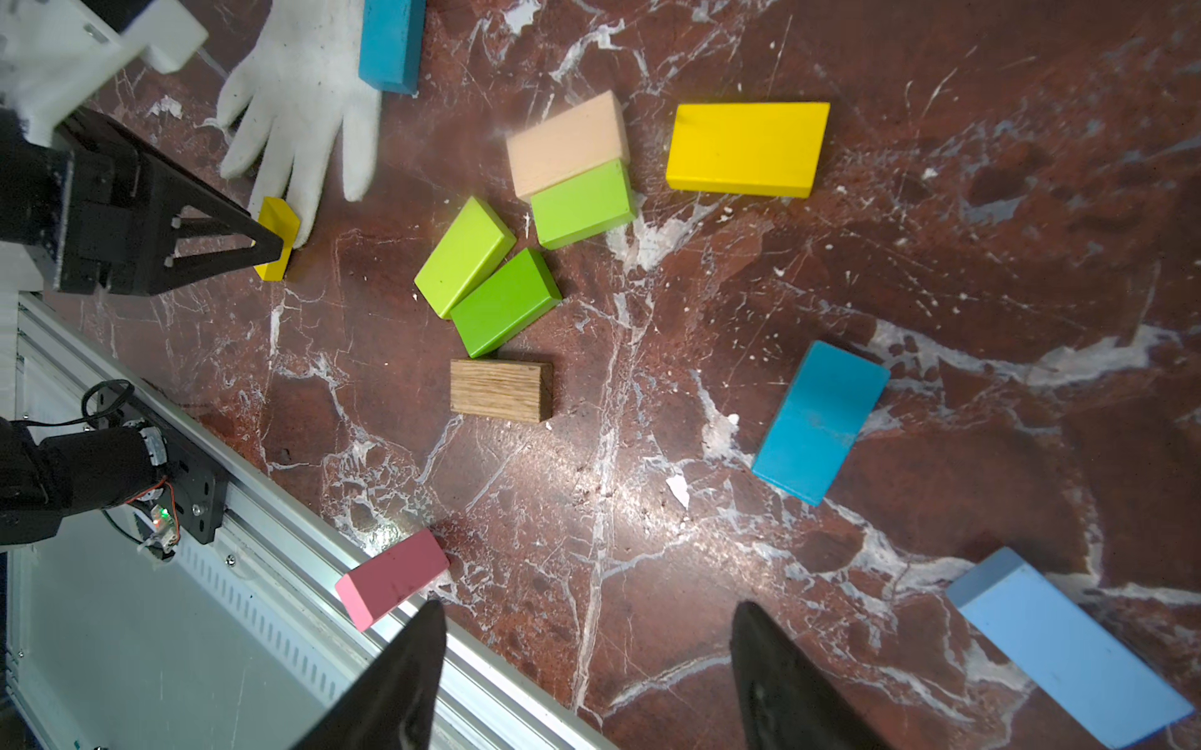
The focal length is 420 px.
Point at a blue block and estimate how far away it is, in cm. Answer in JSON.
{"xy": [820, 423], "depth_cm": 17.5}
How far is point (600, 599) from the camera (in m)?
0.237
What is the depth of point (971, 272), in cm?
16.4
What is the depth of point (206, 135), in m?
0.336
